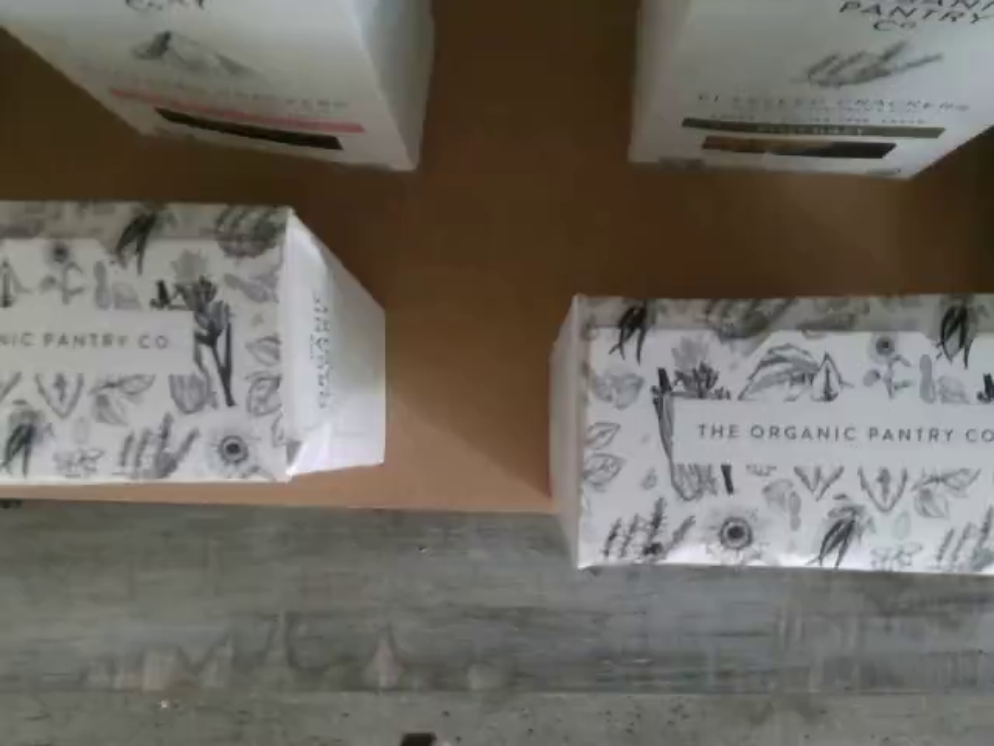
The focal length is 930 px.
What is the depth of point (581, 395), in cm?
21.3
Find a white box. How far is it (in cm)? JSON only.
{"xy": [319, 78], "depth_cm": 29.7}
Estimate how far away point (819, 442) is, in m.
0.212
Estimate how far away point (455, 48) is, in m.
0.408
